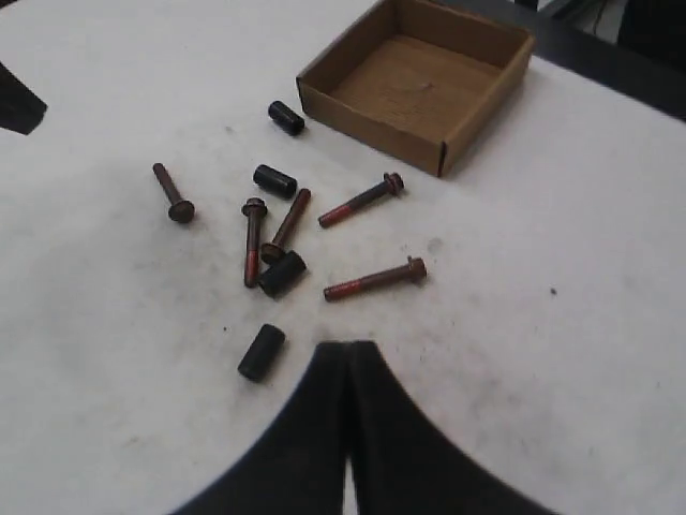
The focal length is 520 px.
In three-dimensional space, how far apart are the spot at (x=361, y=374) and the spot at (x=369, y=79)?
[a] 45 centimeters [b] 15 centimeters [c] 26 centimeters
a
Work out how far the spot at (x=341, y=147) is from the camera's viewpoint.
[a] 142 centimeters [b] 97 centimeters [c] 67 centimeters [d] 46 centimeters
d
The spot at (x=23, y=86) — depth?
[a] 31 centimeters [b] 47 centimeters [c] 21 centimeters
a
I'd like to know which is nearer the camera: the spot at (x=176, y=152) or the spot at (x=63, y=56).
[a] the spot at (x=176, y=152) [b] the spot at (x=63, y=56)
a
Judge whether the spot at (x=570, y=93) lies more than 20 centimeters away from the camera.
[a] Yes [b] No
a
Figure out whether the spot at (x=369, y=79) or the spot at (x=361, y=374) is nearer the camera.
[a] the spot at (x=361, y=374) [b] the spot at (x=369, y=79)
a
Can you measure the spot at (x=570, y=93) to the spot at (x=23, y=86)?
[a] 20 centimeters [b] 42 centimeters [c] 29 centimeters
b
